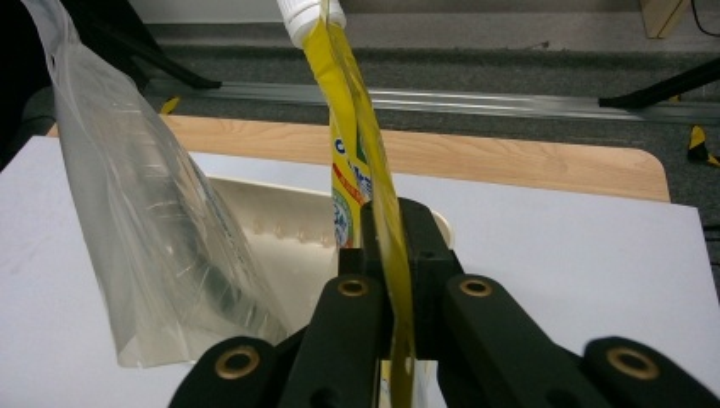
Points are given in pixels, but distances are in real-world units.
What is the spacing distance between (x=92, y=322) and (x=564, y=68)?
4.592 feet

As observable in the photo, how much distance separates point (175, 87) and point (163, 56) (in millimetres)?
142

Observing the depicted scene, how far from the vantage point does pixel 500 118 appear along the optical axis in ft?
3.872

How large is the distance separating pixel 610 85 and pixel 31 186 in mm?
1443

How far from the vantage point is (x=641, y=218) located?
0.336 meters

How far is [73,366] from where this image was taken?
1.144 ft

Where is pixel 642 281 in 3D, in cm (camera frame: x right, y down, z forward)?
(24.0, 6.6, 31.0)

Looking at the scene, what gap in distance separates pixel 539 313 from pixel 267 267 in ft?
0.820

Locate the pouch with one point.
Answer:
[360,170]

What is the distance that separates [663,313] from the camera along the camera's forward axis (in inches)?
11.67

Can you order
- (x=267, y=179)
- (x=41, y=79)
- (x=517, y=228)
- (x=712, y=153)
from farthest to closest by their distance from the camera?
(x=41, y=79) > (x=712, y=153) > (x=267, y=179) > (x=517, y=228)

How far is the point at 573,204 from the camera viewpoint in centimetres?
35.1

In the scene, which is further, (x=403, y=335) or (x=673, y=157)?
(x=673, y=157)

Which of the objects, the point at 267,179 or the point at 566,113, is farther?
the point at 566,113

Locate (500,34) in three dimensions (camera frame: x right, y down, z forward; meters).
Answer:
(0.512, -0.615, 1.337)

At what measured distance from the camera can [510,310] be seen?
0.064m

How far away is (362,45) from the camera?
142.6 centimetres

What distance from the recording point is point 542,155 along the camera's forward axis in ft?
1.329
